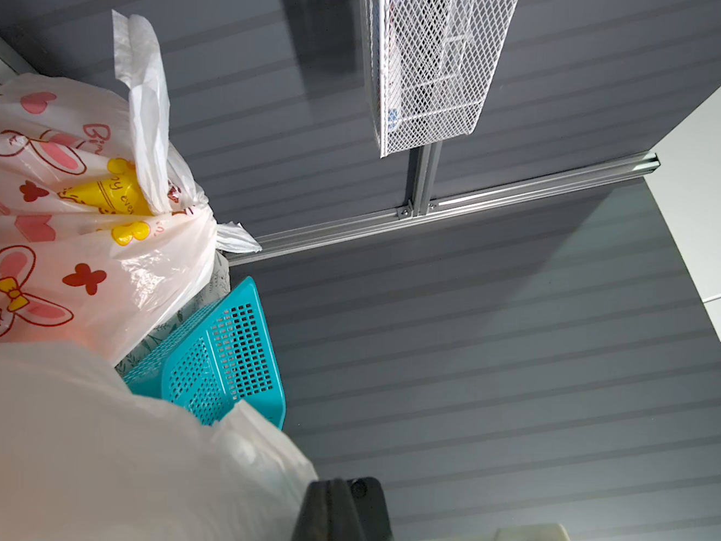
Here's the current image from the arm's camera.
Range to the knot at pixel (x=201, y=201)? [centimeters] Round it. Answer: 32 centimetres
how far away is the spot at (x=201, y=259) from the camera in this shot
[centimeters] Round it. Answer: 32 centimetres
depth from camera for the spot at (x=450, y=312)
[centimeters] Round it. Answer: 79 centimetres
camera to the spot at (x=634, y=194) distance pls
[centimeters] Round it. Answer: 85 centimetres
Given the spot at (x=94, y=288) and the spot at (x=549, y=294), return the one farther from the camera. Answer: the spot at (x=549, y=294)
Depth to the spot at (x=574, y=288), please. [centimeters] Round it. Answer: 79 centimetres
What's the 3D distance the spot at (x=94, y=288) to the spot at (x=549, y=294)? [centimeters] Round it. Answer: 79 centimetres
